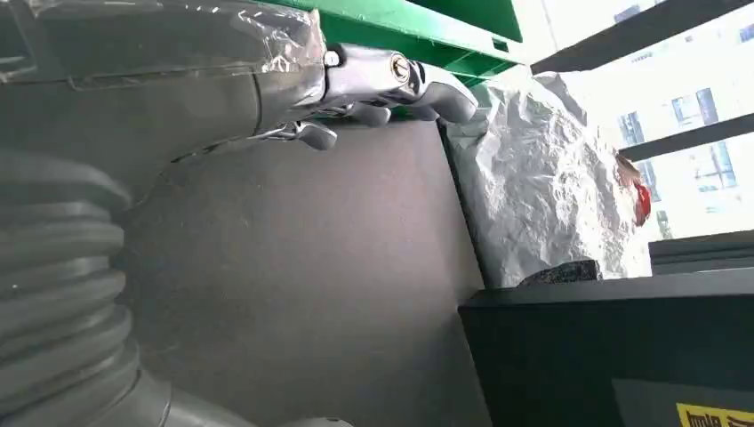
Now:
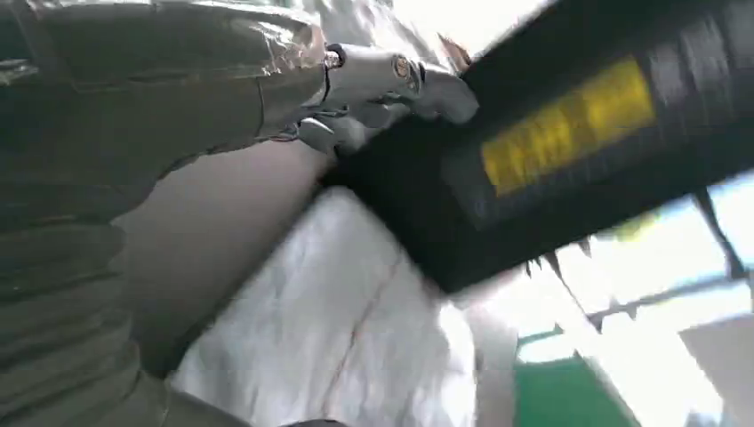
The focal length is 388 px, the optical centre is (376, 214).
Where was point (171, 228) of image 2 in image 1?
[332, 350]
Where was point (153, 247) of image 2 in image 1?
[313, 371]
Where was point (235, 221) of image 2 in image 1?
[384, 348]
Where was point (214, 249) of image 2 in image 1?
[361, 378]
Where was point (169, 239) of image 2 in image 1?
[328, 363]
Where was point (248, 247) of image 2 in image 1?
[389, 379]
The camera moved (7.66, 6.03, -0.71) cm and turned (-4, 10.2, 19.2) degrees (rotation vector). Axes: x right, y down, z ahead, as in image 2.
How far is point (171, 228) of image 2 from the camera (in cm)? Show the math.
Same point in image 1: (332, 350)
Lens distortion: small
Corrected for the turn = (332, 350) rotated by (4, -10.2, -19.2) degrees = (307, 342)
Parallax in x = 307 - 171 = 136 px
Pixels from centre = 307 - 376 = -69 px
Depth = (focal length × move right - pixels from centre × move ahead) / parallax = (388 × 7.66 - (-69) × (-0.71)) / 136 = (2972.08 - 48.99) / 136 = 2923.09 / 136 = 21.5 cm
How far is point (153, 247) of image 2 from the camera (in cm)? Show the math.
Same point in image 1: (313, 371)
Lens distortion: small
Corrected for the turn = (313, 371) rotated by (4, -10.2, -19.2) degrees = (296, 369)
Parallax in x = 296 - 153 = 143 px
Pixels from centre = 296 - 376 = -80 px
Depth = (focal length × move right - pixels from centre × move ahead) / parallax = (388 × 7.66 - (-80) × (-0.71)) / 143 = (2972.08 - 56.8) / 143 = 2915.28 / 143 = 20.4 cm
